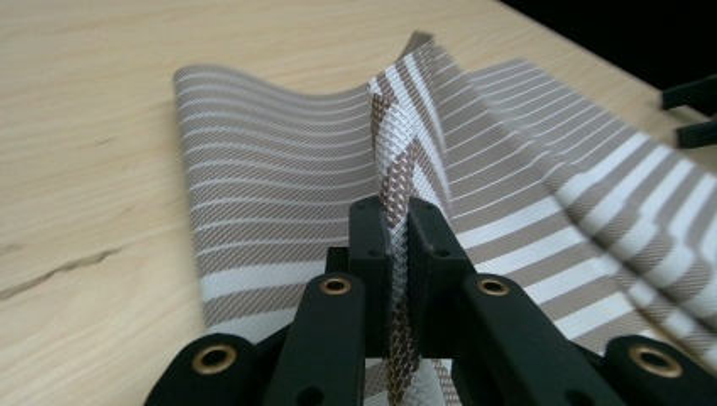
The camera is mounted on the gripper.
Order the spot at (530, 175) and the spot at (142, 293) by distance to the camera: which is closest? spot at (142, 293)
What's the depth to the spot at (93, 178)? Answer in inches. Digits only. 8.0
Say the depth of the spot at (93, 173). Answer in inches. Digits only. 8.1
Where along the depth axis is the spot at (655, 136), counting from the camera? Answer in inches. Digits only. 15.1
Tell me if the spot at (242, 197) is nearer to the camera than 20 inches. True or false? True.
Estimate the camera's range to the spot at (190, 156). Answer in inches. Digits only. 8.0
